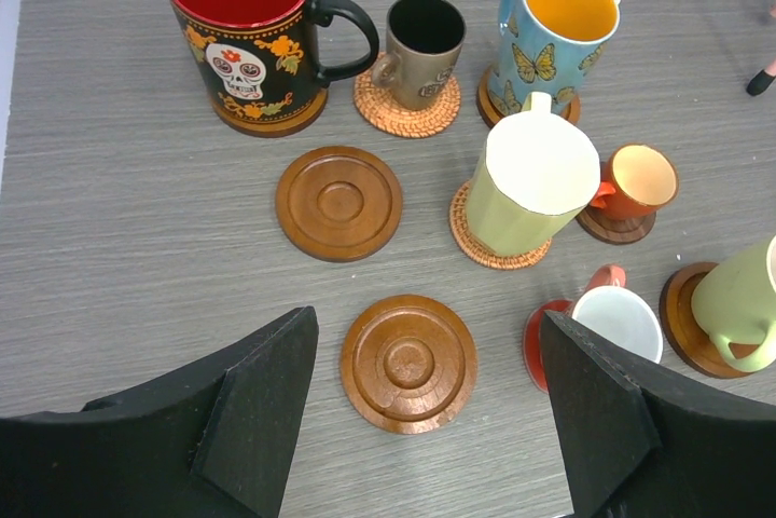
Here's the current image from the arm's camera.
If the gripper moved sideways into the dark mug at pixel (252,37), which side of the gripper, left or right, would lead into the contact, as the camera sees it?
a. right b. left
b
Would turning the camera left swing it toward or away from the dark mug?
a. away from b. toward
b
